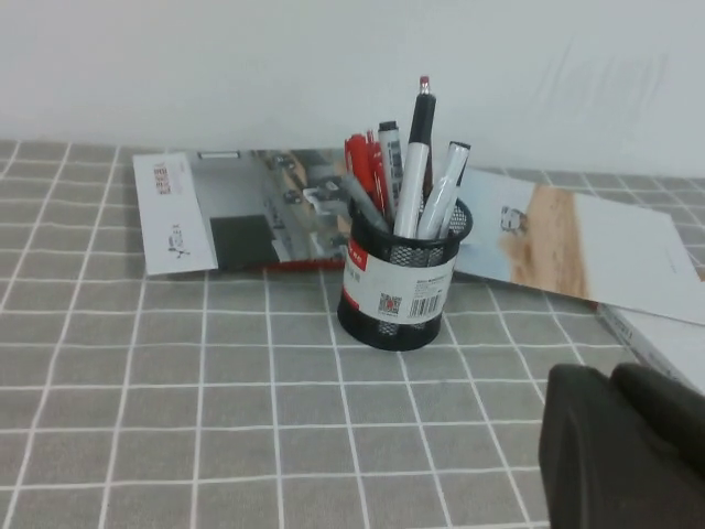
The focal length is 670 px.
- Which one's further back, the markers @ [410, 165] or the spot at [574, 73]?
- the spot at [574, 73]
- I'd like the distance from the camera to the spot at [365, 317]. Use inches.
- 19.7 in
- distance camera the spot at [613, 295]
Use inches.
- 22.6 in
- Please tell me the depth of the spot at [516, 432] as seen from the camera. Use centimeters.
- 45.4 cm
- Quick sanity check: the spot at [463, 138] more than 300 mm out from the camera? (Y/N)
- Y
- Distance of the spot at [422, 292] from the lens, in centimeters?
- 48.0 cm
